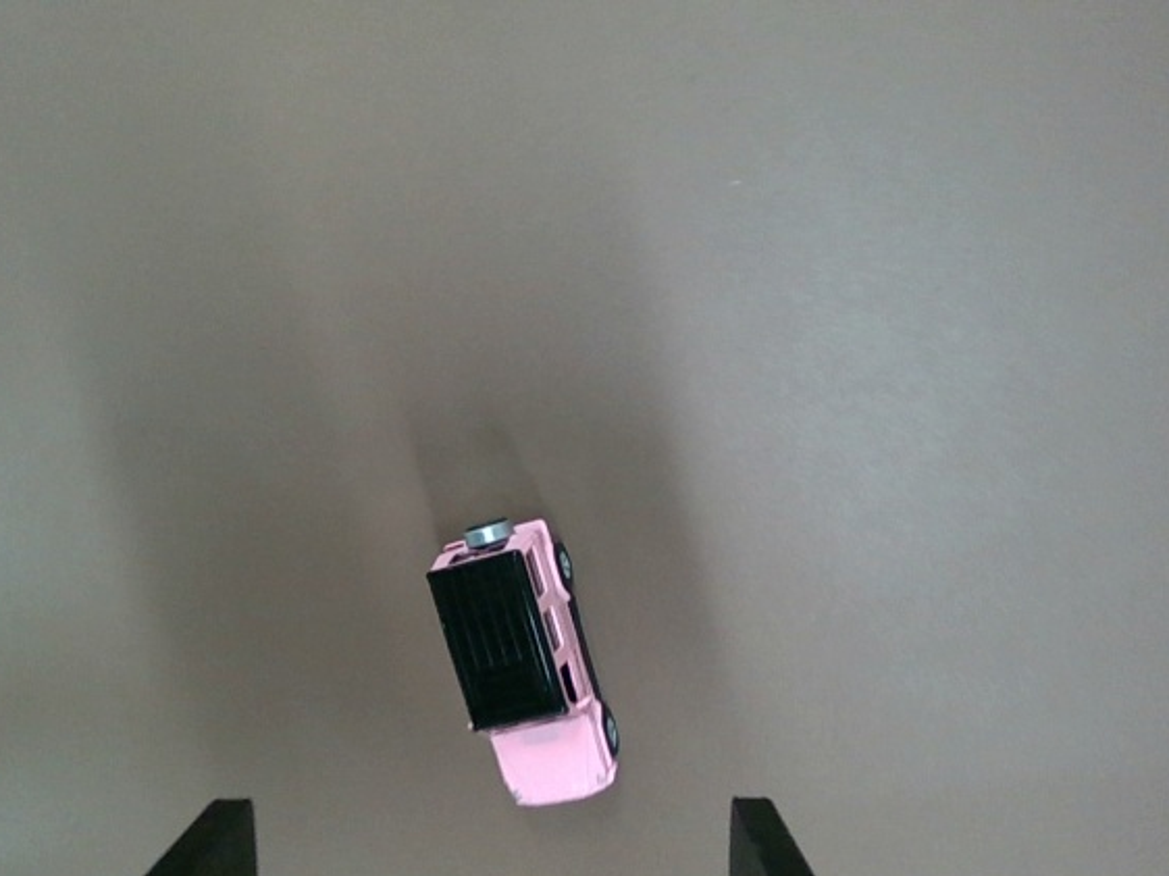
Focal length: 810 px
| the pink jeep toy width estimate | 5.9 cm |
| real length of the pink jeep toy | 12.7 cm |
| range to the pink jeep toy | 32.4 cm |
